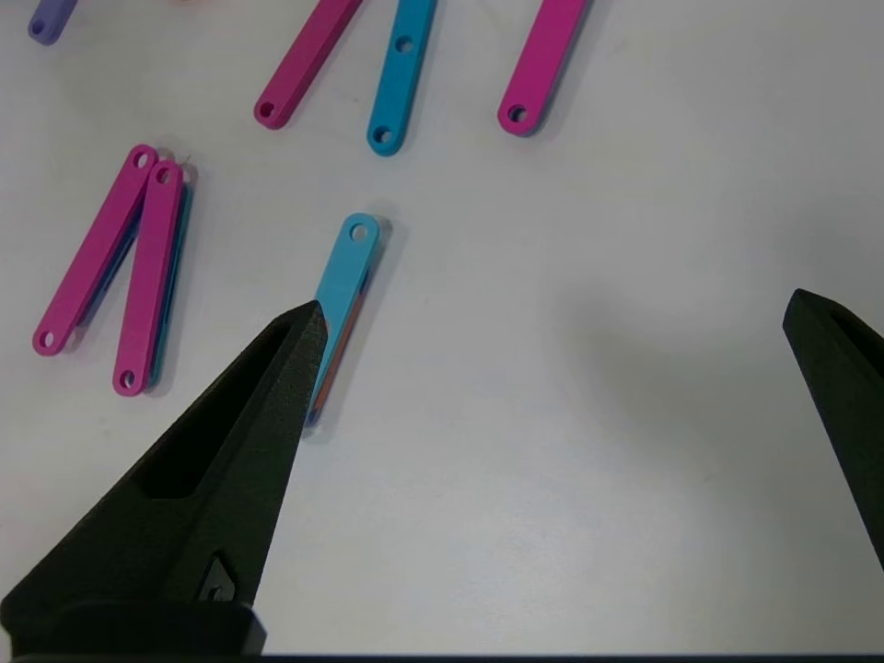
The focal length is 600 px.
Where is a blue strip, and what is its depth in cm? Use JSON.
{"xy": [409, 42], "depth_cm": 31.5}
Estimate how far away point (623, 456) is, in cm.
26.0
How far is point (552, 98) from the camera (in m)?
0.29
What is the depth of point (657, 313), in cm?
26.7
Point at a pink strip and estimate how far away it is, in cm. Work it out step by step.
Position in the image: (114, 217)
Opposite edges: (42, 354), (151, 149)
Span in the image = sqrt((151 - 42)^2 + (354 - 149)^2) = 232 px
True span ≈ 12.8 cm
Depth = focal length * true span / span in the image = 600 * 12.8 / 232 = 33.1 cm
